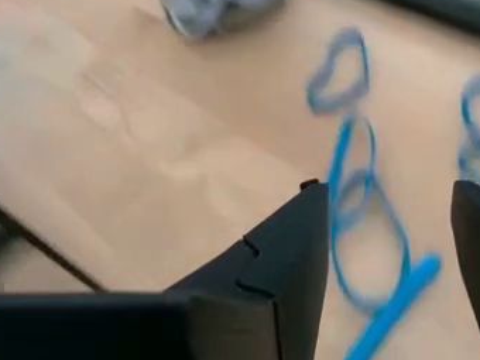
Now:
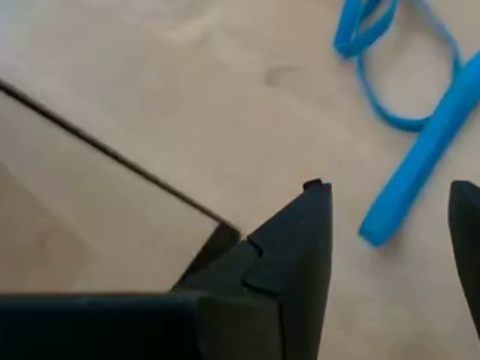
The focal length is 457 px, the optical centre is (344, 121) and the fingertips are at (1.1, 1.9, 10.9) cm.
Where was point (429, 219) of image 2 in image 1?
out of view
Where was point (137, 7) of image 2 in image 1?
[137, 132]
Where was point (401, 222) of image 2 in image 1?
out of view
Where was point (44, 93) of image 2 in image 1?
[34, 198]
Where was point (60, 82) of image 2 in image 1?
[51, 189]
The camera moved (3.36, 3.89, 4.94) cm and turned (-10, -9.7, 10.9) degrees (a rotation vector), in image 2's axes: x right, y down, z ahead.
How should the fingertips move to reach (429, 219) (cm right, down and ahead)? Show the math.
Match in image 1: out of view, so can't triangulate
Estimated depth ~ 14.5 cm
Right of the camera = (x - centre x) * depth / focal length = (429 - 344) * 14.5 / 457 = 2.7 cm
Down from the camera = (y - centre y) * depth / focal length = (219 - 121) * 14.5 / 457 = 3.1 cm
Offset = (right, down, depth) - fingertips = (2.7, 3.1, 14.5) - (1.1, 1.9, 10.9) = (1.6, 1.2, 3.6) cm
Would the fingertips close on that exact spot? no
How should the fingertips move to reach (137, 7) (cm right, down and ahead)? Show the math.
Match in image 1: (137, 132)
Lens distortion: small
Corrected for the turn = (137, 132) rotated by (10, 9.7, -10.9) degrees = (222, 84)
Disparity in x = 222 - 137 = 85 px
Pixels from centre = 222 - 344 = -122 px
Depth = (focal length * move right - pixels from centre * move ahead) / disparity = (457 * 3.36 - (-122) * 4.94) / 85 = (1535.52 - (-602.68)) / 85 = 2138.2 / 85 = 25.2 cm
Right of the camera = (x - centre x) * depth / focal length = (137 - 344) * 25.2 / 457 = -11.4 cm
Down from the camera = (y - centre y) * depth / focal length = (7 - 121) * 25.2 / 457 = -6.3 cm
Offset = (right, down, depth) - fingertips = (-11.4, -6.3, 25.2) - (1.1, 1.9, 10.9) = (-12.5, -8.2, 14.3) cm
Would the fingertips close on that exact spot? no
